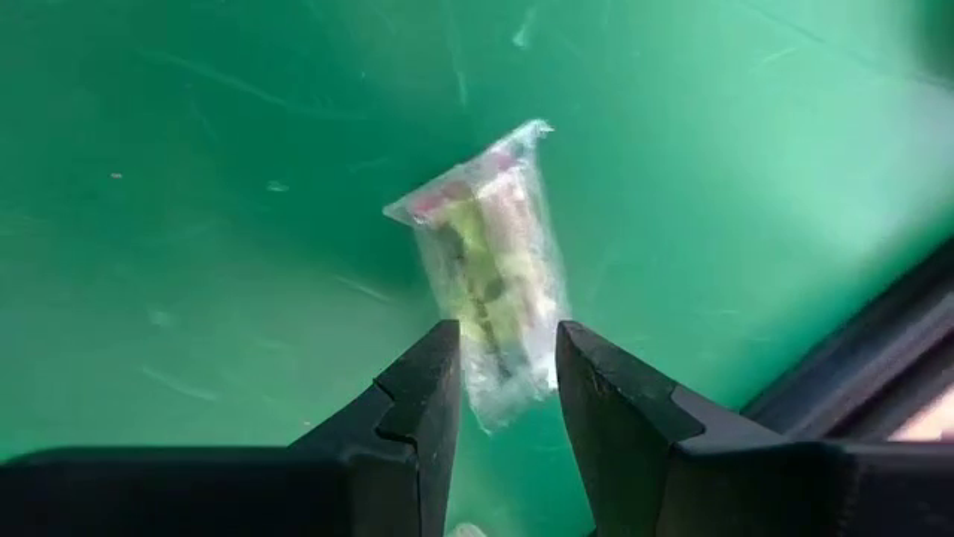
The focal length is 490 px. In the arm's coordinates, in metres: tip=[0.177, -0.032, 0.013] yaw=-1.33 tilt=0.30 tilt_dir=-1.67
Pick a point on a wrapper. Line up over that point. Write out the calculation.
Wrapper: pixel (504, 391)
Going straight down, the gripper lands at: (499, 310)
Offset right in the picture ≈ 0.003 m
Offset up in the picture ≈ -0.029 m
Picture right, in the arm's axes = (cos(yaw), sin(yaw)) = (cos(-1.33), sin(-1.33)) = (0.238, -0.971)
Picture up, in the arm's axes = (-sin(yaw), cos(yaw)) = (0.971, 0.238)
Move = offset right × picture right + offset up × picture up = 0.003 × (0.238, -0.971) + (-0.029) × (0.971, 0.238) = (-0.027, -0.010) m
Goal = tip + move = (0.177, -0.032) + (-0.027, -0.010) = (0.150, -0.042) m
Length of the move = √((-0.027)² + (-0.010)²) = 0.029 m
Lined up already (within 0.02 m)? 0.029 ≥ 0.02, so no
